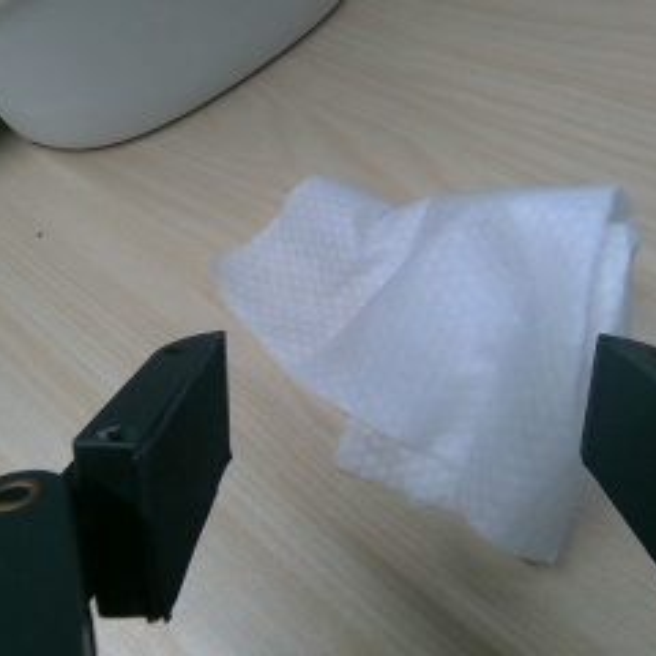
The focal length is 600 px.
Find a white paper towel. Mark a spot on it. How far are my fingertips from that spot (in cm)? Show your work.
Where the fingertips would meet: at (395, 362), depth ~ 11.2 cm
White paper towel: at (433, 307), depth ~ 14.9 cm
Ahead = object depth - fingertip depth = 14.9 - 11.2 = 3.7 cm
Right of the fingertips ~ 1.2 cm
Down from the fingertips ~ -1.2 cm
Straight-line distance = sqrt(ahead**2 + right**2 + down**2) = sqrt(3.7**2 + 1.2**2 + (-1.2)**2) = 4.1 cm
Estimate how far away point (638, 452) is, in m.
0.082
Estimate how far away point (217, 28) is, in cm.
21.2
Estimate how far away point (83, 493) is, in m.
0.067
